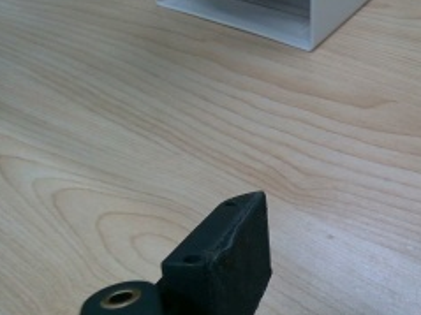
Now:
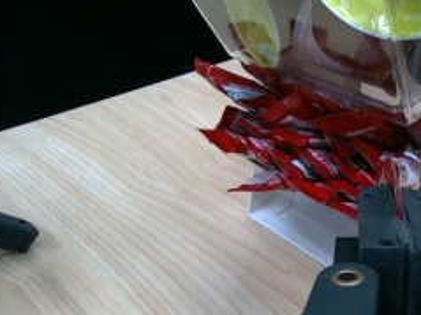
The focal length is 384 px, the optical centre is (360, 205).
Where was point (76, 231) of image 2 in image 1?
out of view
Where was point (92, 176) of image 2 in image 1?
out of view
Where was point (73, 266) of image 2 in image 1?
out of view
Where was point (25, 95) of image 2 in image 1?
out of view
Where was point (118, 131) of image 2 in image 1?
out of view
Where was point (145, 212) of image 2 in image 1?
[41, 16]
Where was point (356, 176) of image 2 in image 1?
out of view
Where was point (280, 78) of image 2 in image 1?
out of view
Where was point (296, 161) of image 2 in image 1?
out of view
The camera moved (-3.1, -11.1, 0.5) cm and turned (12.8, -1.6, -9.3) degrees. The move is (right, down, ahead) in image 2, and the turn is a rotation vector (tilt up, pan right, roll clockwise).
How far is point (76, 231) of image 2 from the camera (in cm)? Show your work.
In image 1: out of view, so can't triangulate
Depth by eye ≈ 27.9 cm
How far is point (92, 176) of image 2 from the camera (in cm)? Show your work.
In image 1: out of view, so can't triangulate
Depth by eye ≈ 32.7 cm
